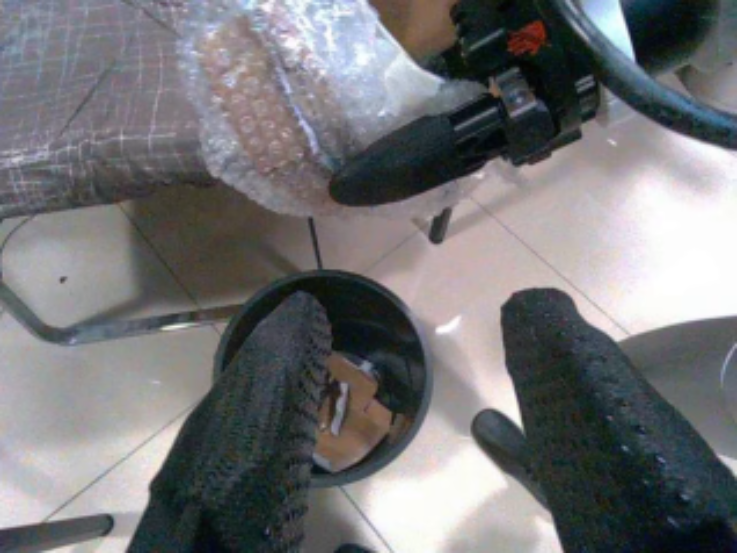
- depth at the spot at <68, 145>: 40.8 centimetres
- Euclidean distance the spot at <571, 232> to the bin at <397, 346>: 47.3 centimetres
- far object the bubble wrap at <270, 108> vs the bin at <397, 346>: the bin
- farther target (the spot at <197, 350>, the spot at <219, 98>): the spot at <197, 350>
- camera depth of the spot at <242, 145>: 18.4 centimetres
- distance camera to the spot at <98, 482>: 67.1 centimetres
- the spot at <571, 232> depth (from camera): 88.4 centimetres
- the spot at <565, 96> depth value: 14.9 centimetres
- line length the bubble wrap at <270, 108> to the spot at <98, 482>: 70.9 centimetres
